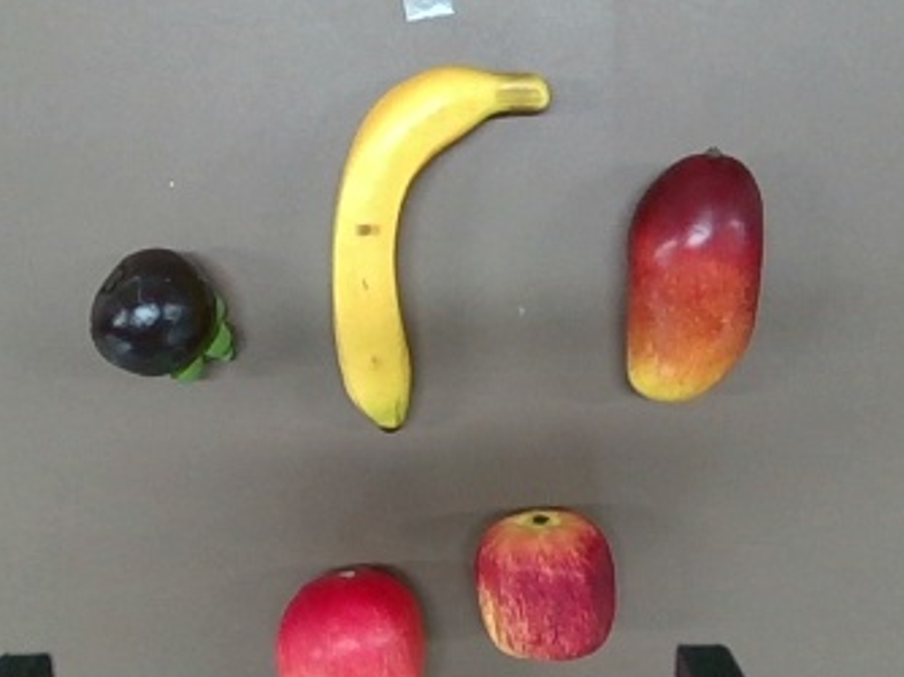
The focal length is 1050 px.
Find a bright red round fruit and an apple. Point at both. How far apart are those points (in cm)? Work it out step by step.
Bright red round fruit: pixel (350, 645), depth ~ 50.9 cm
Apple: pixel (542, 570), depth ~ 50.5 cm
Difference in the image plane ~ 10.0 cm
Depth difference = 50.9 - 50.5 = 0.4 cm
Total distance = sqrt(difference in the image plane**2 + depth difference**2) = sqrt(10.0**2 + 0.4**2) = 10.0 cm
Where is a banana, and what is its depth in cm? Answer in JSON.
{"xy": [439, 104], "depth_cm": 49.7}
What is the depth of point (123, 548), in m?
0.57
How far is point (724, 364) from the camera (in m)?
0.50
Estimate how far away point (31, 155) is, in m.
0.54
